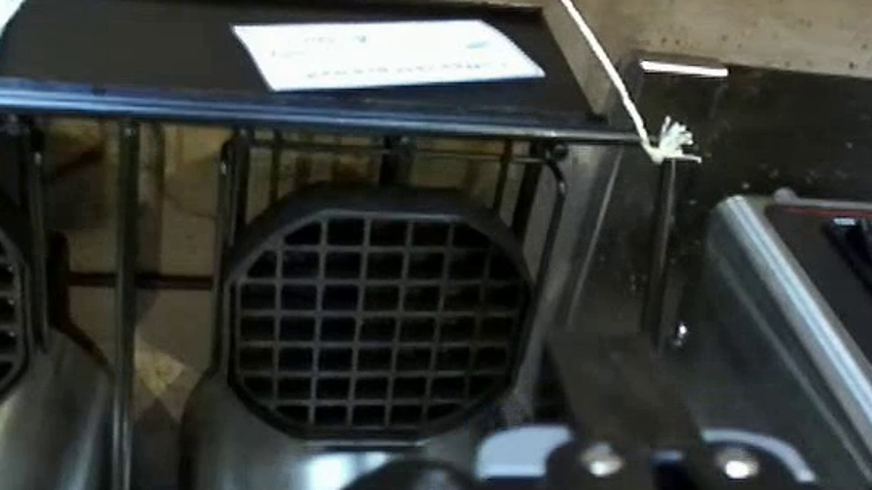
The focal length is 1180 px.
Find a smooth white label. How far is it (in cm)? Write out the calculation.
Position in the image: (316, 57)
Edge pixels: (252, 58), (523, 51)
Span in pixels = √((523 − 252)² + (58 − 51)²) = 271 px
True span ≈ 9.4 cm
Distance = focal length × true span ÷ span in pixels = 1180 × 9.4 ÷ 271 = 40.9 cm
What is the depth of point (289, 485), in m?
0.436
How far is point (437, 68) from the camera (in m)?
0.394
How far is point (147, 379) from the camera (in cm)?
54.0
